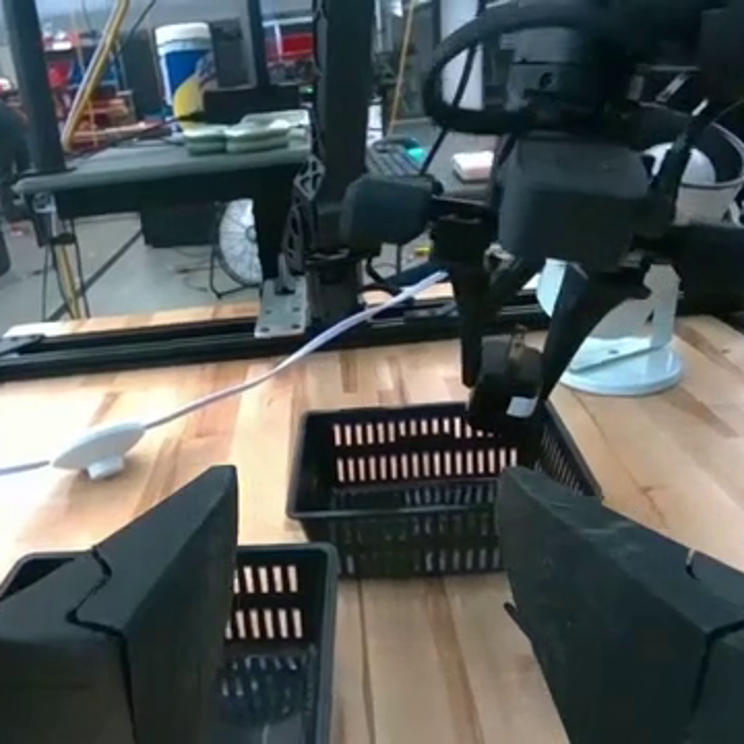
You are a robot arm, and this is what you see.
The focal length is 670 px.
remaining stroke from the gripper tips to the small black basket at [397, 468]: 29.9 centimetres
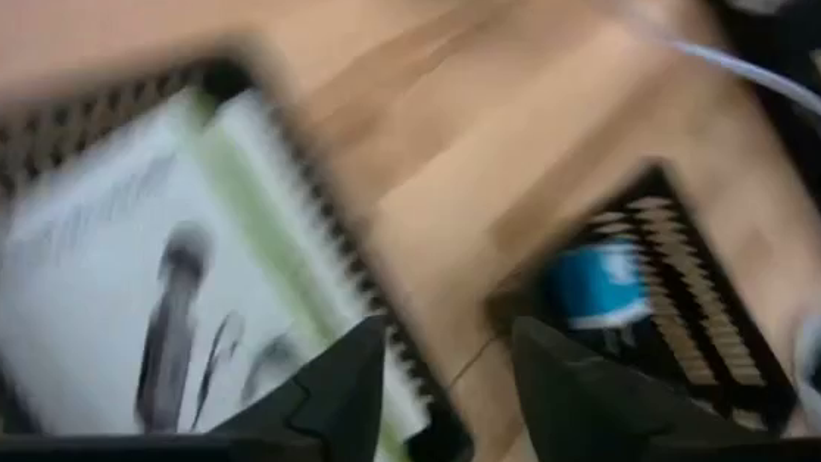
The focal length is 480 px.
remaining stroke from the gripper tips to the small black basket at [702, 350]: 12.0 centimetres
